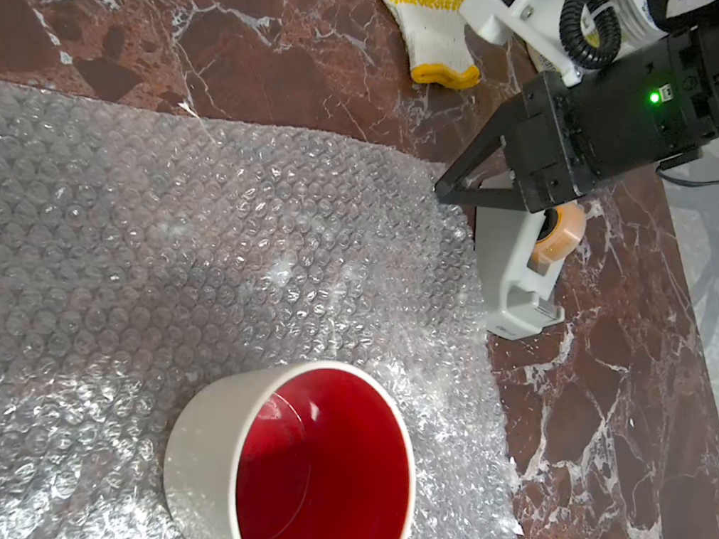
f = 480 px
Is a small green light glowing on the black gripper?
Yes, a small green light is glowing on it.

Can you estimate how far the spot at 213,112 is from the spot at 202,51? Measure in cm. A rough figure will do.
about 3 cm

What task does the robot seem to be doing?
Wrapping a mug in bubble wrap

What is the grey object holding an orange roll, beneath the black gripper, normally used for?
Holding and dispensing tape

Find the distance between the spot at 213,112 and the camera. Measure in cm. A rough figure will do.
about 27 cm

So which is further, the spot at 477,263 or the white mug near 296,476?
the spot at 477,263

